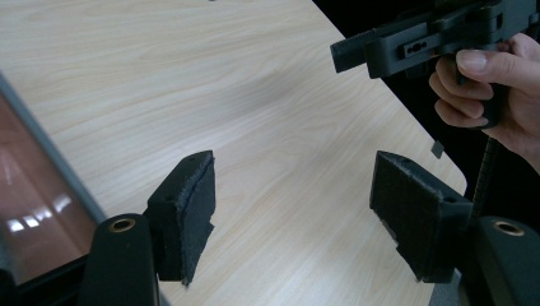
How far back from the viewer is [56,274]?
0.059 meters

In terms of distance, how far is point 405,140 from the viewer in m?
0.474

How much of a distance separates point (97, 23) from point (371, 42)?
28.0 cm

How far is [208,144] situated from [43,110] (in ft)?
0.455

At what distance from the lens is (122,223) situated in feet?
0.213

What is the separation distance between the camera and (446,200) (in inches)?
2.72

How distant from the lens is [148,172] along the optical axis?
24.2 centimetres

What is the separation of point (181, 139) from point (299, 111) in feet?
0.561

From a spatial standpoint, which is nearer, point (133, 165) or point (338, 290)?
point (133, 165)

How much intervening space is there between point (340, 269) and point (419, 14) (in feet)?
0.809

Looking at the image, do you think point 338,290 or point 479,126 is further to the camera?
point 338,290

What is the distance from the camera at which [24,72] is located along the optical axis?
0.233m

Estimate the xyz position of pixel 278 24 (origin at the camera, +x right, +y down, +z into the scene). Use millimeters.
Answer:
(13, -211, 453)

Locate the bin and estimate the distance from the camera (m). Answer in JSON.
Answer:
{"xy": [32, 191], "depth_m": 0.194}

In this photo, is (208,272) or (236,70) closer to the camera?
(208,272)

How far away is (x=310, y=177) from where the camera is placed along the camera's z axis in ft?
1.082

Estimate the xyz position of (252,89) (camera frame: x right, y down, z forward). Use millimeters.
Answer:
(-22, -81, 355)

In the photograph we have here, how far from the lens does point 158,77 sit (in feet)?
0.967
